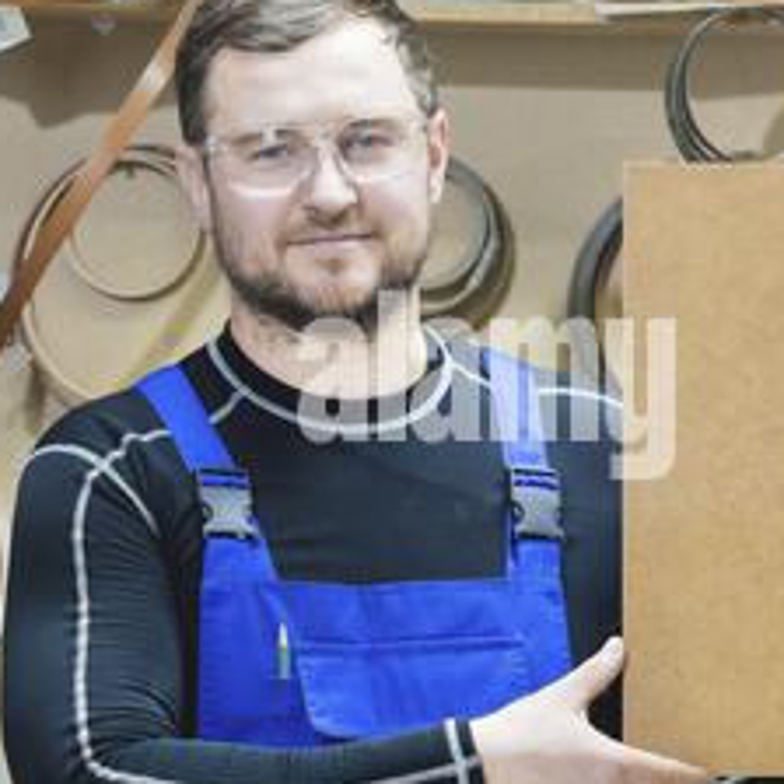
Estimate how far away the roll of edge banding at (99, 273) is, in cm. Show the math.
Endpoints: (129, 148), (127, 382)
Actual size ~ 32.3 cm
Size in pixels = sqrt((129 - 127)**2 + (382 - 148)**2) = 234 px
Focal length ~ 2140 px
Distance = focal length * actual size / size in pixels = 2140 * 32.3 / 234 = 295.4 cm
